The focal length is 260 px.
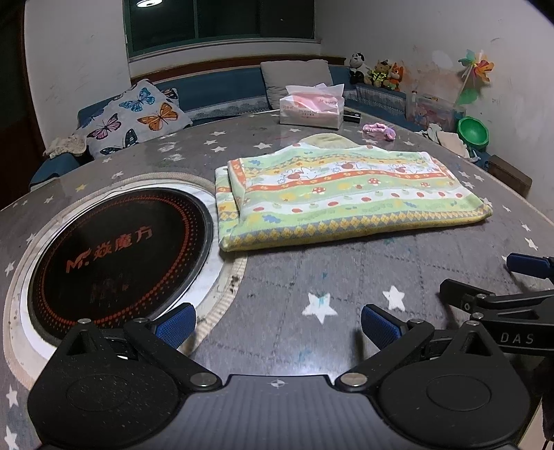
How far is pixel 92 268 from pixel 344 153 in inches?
12.86

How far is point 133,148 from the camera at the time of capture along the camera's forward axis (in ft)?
1.446

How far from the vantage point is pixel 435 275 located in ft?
0.622

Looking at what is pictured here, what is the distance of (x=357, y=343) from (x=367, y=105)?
2324 millimetres

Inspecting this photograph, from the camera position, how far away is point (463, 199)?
0.829 feet

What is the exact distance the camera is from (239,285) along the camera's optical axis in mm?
191

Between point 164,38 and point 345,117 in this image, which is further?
point 164,38

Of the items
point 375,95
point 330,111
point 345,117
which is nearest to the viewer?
point 330,111

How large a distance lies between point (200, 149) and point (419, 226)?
0.351m

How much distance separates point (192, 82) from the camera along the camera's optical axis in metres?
1.467

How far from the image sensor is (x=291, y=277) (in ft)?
0.644

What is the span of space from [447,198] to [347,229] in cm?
14.8

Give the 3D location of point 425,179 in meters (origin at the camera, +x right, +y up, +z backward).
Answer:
(0.189, 0.082, -0.281)

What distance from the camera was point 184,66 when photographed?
64.86 inches

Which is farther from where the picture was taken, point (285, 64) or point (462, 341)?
point (285, 64)

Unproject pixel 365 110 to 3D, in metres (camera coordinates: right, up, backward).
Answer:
(0.716, 1.087, -1.796)

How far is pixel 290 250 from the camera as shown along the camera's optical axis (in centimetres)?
21.7

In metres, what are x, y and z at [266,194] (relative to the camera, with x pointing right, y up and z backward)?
(-0.012, 0.048, -0.246)

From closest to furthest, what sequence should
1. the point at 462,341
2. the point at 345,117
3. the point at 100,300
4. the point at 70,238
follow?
the point at 462,341, the point at 100,300, the point at 70,238, the point at 345,117

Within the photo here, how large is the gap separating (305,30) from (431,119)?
196.7cm

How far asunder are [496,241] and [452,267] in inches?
3.91

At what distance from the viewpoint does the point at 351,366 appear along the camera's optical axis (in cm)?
14.0
